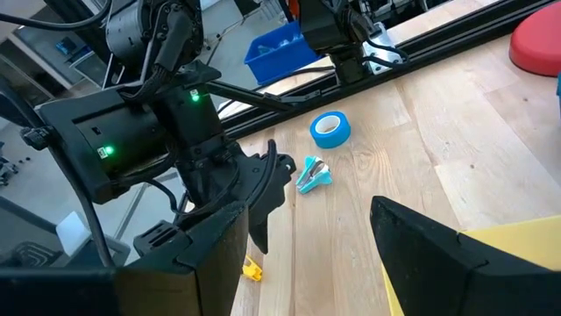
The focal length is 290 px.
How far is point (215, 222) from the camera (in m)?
0.082
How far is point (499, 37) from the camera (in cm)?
44.0
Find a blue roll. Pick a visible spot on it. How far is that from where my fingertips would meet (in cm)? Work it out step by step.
Where the fingertips would meet: at (309, 209), depth ~ 10.9 cm
Blue roll: at (330, 128), depth ~ 46.3 cm
Ahead = object depth - fingertip depth = 46.3 - 10.9 = 35.4 cm
Right of the fingertips ~ 6.8 cm
Down from the fingertips ~ -7.0 cm
Distance = sqrt(ahead**2 + right**2 + down**2) = sqrt(35.4**2 + 6.8**2 + (-7.0)**2) = 36.7 cm
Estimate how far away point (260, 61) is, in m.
2.155
